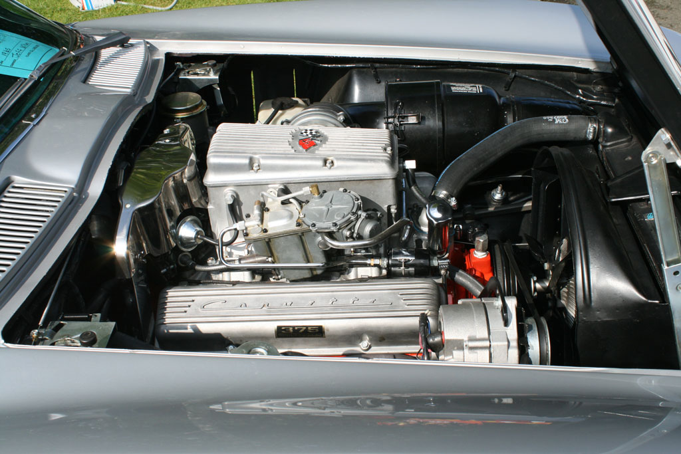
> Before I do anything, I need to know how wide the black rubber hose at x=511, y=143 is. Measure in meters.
0.05 meters, roughly.
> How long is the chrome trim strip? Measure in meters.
1.02 meters end to end.
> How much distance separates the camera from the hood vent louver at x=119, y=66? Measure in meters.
Roughly 1.75 meters from the viewpoint.
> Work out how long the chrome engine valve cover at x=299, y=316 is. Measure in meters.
That's around 0.48 meters.
